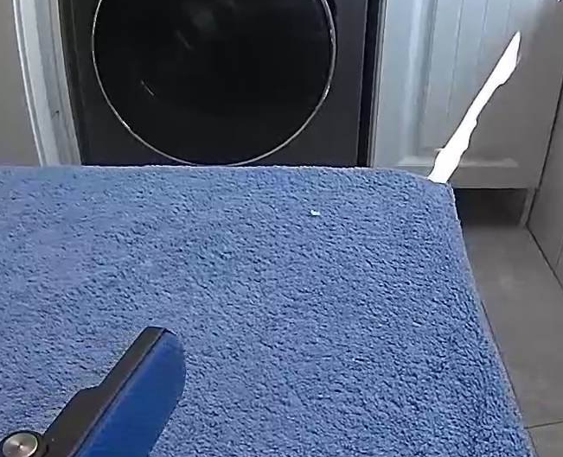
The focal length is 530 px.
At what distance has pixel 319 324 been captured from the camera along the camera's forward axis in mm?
345

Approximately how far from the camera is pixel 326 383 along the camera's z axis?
30.6cm

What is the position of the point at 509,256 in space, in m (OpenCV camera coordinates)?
(0.508, 0.068, 1.120)

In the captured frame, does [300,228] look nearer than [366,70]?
Yes

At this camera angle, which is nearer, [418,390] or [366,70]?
[418,390]

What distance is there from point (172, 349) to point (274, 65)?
2.951 feet

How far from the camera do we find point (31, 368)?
0.32 meters

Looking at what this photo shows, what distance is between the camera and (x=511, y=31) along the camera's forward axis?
924 mm

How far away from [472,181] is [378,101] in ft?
0.98

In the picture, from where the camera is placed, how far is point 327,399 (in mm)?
298

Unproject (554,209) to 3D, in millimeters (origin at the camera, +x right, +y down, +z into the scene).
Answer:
(593, -35, 1056)

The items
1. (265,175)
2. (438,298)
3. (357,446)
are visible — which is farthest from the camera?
(265,175)

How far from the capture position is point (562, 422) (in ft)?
2.46

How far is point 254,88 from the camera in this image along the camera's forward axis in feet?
3.21

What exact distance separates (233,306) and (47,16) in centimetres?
87.9

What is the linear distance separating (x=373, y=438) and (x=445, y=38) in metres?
0.87

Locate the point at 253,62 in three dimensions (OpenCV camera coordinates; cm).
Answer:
(-5.8, -30.2, 95.2)

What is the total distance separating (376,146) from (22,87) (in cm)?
74.7

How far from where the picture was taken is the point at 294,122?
3.316 feet

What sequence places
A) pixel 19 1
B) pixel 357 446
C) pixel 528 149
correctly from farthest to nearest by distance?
pixel 528 149 > pixel 19 1 > pixel 357 446

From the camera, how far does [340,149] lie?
1057 mm

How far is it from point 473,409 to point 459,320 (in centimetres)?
7.4

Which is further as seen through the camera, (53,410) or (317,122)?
(317,122)
